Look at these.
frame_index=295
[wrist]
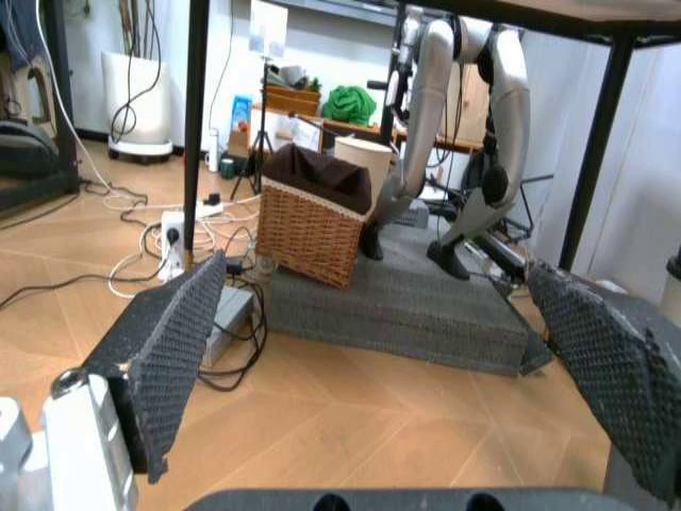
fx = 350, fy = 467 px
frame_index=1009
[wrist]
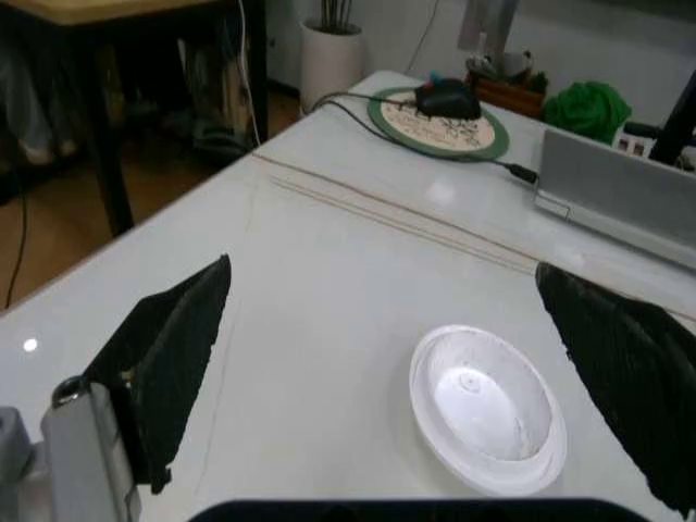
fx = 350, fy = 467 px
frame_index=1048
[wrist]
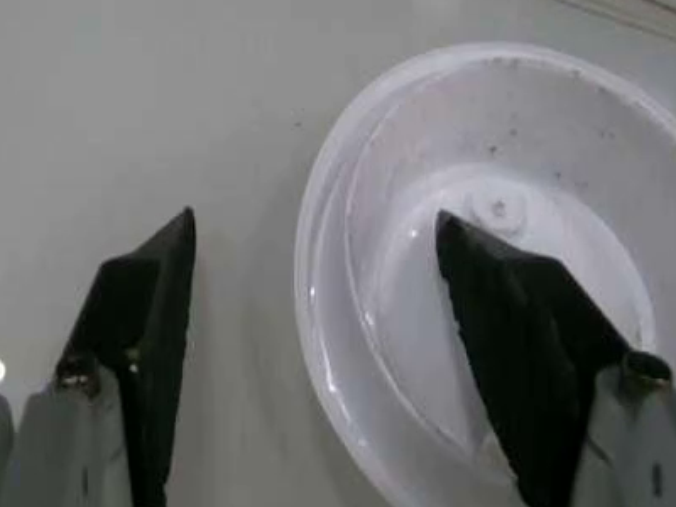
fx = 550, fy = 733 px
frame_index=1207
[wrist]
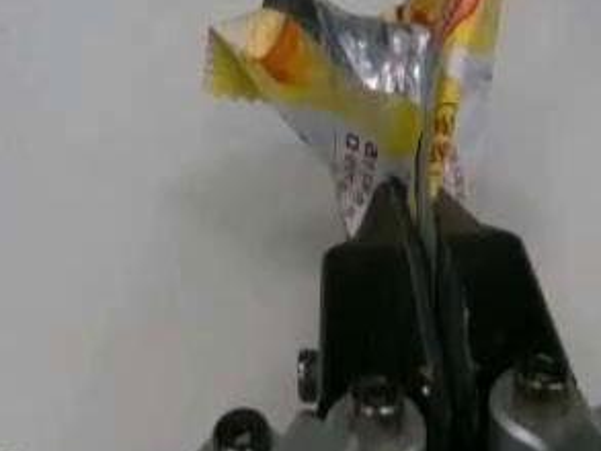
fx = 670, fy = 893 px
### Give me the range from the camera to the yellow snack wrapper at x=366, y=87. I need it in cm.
13.2 cm

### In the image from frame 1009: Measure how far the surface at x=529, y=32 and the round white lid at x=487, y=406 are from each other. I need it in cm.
215.8 cm

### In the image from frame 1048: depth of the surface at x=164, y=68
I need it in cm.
16.2 cm

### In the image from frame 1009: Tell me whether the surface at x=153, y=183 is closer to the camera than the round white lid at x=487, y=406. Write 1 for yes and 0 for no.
0

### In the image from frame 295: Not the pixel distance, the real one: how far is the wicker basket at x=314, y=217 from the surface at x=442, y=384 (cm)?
49.9 cm

